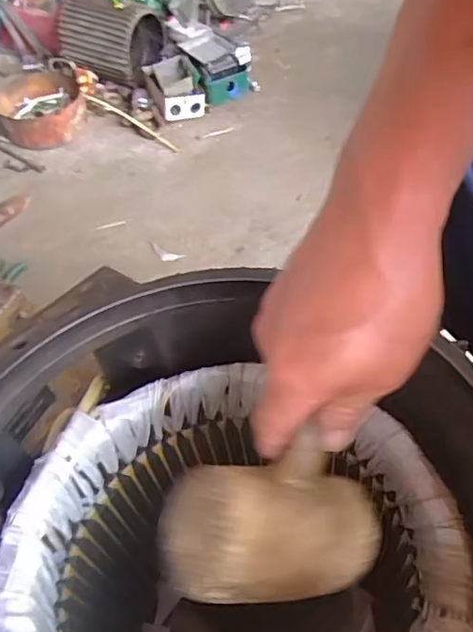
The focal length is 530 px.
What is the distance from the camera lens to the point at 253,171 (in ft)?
4.013

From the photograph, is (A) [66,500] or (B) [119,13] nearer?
(A) [66,500]

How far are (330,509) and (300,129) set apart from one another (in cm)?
116.3

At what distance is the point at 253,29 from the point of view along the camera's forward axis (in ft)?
5.437

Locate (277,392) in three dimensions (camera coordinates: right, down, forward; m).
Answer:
(0.019, 0.035, 0.243)

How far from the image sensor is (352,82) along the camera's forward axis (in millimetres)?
1441

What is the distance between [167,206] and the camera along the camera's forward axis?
1.145 metres

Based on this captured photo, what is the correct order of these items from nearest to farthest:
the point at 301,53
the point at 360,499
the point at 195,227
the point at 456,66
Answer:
the point at 456,66
the point at 360,499
the point at 195,227
the point at 301,53

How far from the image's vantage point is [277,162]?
1240mm

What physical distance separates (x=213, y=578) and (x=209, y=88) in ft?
4.200

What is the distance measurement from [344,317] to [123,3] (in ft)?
4.539

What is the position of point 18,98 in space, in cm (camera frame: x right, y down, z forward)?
(-53.6, -53.4, 136.3)

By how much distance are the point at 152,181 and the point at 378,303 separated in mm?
1061

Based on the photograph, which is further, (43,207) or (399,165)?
(43,207)

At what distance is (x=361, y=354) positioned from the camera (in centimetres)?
21.9

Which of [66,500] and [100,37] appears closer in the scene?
[66,500]

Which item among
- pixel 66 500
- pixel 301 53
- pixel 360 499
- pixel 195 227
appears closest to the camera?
pixel 360 499

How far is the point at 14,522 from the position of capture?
1.173ft

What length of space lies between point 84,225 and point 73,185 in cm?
14.3

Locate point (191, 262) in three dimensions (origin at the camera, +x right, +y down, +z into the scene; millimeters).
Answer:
(-84, -101, 1024)

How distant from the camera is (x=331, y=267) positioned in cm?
22.3

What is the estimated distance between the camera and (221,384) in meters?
0.416

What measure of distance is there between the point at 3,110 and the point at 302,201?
2.484ft
